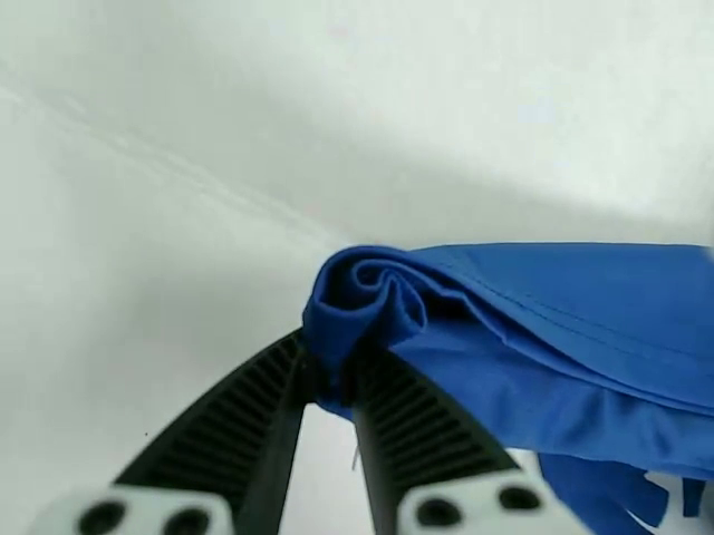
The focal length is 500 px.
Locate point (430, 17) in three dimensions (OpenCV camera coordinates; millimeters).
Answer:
(33, -113, 229)

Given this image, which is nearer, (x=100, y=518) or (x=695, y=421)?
(x=100, y=518)

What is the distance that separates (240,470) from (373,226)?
15.8 centimetres

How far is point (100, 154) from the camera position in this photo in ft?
0.802

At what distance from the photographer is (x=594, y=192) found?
0.221 metres

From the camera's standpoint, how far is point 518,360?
19.6cm

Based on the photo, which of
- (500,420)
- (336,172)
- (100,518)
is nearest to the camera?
(100,518)

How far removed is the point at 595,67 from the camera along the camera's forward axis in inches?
8.72

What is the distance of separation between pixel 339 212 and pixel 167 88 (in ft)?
0.334

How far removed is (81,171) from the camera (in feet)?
0.806

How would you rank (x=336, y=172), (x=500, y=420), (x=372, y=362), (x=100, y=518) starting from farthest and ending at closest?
(x=336, y=172) > (x=500, y=420) > (x=372, y=362) > (x=100, y=518)

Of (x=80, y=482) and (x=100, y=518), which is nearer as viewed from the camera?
(x=100, y=518)

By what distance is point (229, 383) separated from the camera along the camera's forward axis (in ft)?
0.344

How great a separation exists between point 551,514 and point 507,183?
17.4cm

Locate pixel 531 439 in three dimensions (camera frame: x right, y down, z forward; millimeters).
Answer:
(67, 66, 194)

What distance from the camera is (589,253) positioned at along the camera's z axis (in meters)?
0.216

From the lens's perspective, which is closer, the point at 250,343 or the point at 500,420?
the point at 500,420

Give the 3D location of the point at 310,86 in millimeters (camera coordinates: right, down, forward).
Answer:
(-21, -84, 234)

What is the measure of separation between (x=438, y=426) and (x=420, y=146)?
16.0cm

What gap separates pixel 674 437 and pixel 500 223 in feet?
0.361

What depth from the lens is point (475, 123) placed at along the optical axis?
22.6 centimetres

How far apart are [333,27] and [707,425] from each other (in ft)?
0.769

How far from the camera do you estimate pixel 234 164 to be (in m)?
0.238
